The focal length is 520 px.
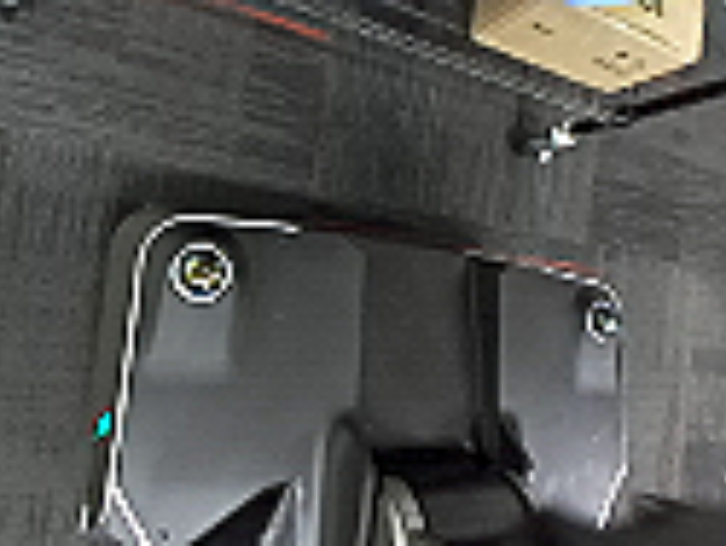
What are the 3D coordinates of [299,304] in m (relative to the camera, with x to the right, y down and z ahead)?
(-0.064, 0.033, 0.525)

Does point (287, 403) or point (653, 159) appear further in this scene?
point (653, 159)

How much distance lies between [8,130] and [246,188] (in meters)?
0.299

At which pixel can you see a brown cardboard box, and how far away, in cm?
[589,31], 65.9 cm

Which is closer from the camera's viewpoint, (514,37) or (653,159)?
(514,37)

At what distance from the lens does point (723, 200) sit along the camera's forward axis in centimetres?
133.6

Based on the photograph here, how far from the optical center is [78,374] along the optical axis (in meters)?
0.671

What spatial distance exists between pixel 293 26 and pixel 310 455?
0.640 metres

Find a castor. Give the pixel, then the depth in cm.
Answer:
(543, 136), 96.0 cm

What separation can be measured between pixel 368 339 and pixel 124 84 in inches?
18.67

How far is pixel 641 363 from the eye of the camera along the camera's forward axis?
1.193 metres

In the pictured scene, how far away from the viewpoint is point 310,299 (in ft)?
1.746

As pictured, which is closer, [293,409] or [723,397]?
[293,409]

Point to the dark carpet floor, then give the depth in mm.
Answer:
(14, 217), 642 mm

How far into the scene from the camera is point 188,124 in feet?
2.423

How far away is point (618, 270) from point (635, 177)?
218 mm

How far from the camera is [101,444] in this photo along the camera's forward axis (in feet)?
1.499

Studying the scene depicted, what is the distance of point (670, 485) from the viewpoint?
124.2 cm

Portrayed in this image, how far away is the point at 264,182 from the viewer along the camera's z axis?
2.586 ft

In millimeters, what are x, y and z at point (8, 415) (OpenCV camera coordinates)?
(-438, 176, 636)
